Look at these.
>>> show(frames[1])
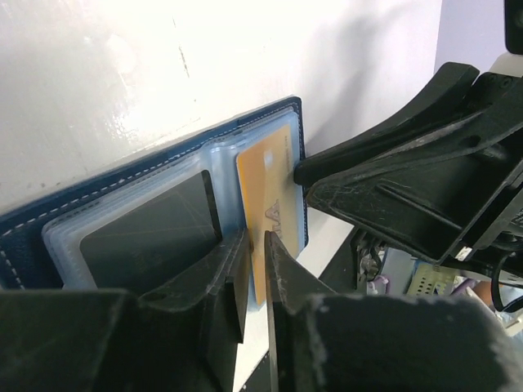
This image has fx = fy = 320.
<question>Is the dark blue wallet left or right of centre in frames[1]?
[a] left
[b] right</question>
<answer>a</answer>
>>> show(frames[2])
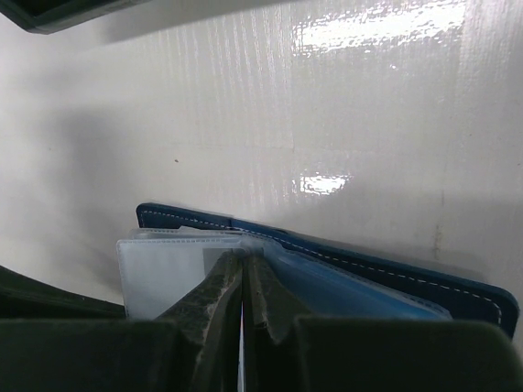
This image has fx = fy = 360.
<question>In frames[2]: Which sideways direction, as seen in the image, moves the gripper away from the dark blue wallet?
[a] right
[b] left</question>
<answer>b</answer>
